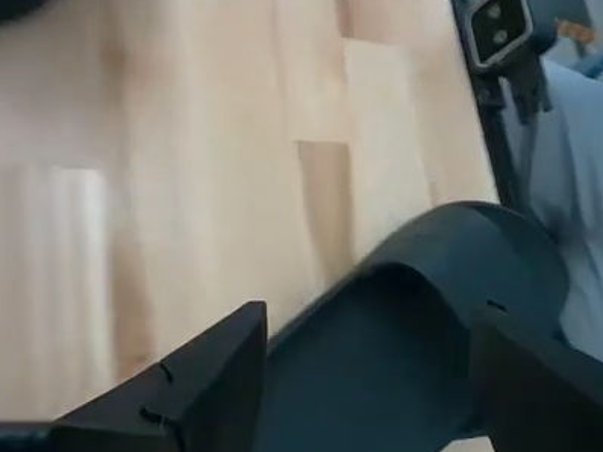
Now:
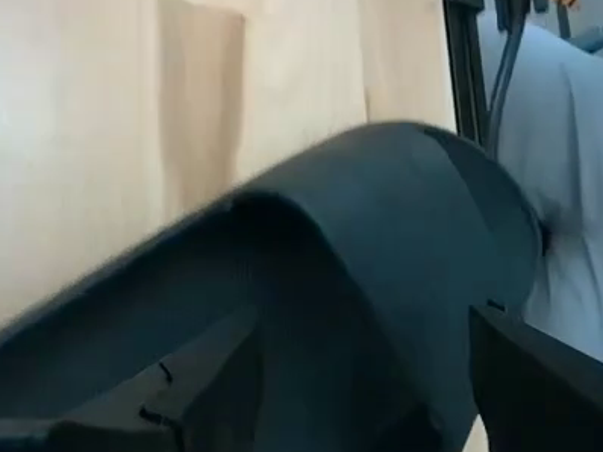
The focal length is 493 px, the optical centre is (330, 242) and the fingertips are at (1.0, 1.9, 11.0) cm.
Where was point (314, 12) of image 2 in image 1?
[389, 133]
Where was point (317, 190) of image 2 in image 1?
[422, 260]
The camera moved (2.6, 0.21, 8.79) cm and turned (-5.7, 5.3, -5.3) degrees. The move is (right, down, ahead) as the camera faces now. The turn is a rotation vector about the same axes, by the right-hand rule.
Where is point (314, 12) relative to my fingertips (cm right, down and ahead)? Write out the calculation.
Same point in image 1: (389, 133)
Lens distortion: small
Without the rotation = (389, 133) rotated by (5.7, -5.3, 5.3) degrees = (356, 85)
Parallax in y = 85 - 12 = 73 px
Pixels from centre = 85 - 242 = -157 px
Depth = (focal length × move down - pixels from centre × move ahead) / parallax = (493 × 0.21 - (-157) × 8.79) / 73 = (103.53 - (-1380.03)) / 73 = 1483.56 / 73 = 20.3 cm
Right of the camera = (x - centre x) × depth / focal length = (314 - 330) × 20.3 / 493 = -0.7 cm
Down from the camera = (y - centre y) × depth / focal length = (12 - 242) × 20.3 / 493 = -9.5 cm
From the fingertips = (right, down, depth) - fingertips = (-0.7, -9.5, 20.3) - (1.0, 1.9, 11.0) = (-1.7, -11.4, 9.3) cm
Between the fingers? no
